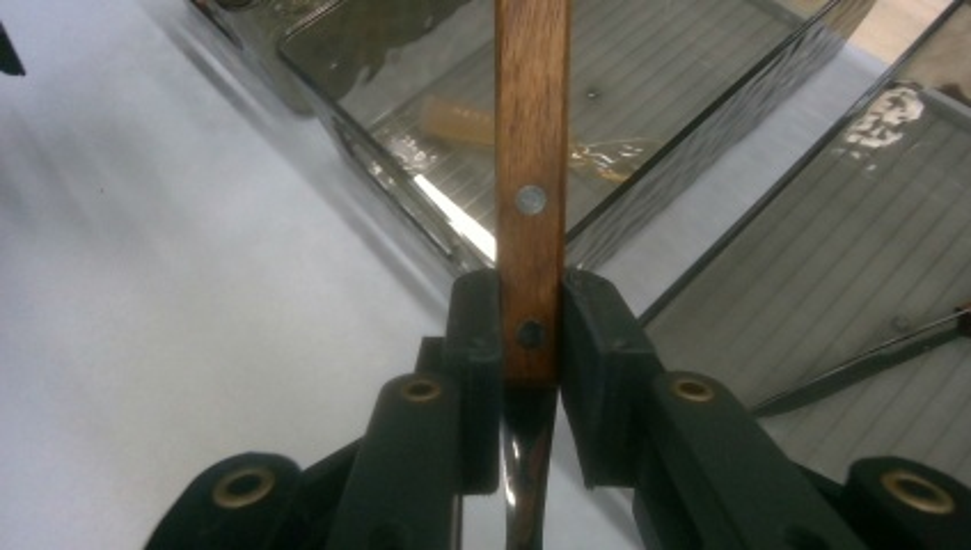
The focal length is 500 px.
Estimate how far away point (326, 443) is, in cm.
22.2
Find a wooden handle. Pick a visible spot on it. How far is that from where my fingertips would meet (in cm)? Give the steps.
Where the fingertips would meet: at (524, 304), depth ~ 11.2 cm
Wooden handle: at (537, 333), depth ~ 8.9 cm
Ahead = object depth - fingertip depth = 8.9 - 11.2 = -2.3 cm
Right of the fingertips ~ 0.0 cm
Down from the fingertips ~ 0.4 cm
Total distance = sqrt(ahead**2 + right**2 + down**2) = sqrt((-2.3)**2 + 0.0**2 + 0.4**2) = 2.3 cm
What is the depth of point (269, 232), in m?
0.266
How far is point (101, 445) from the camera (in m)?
0.229
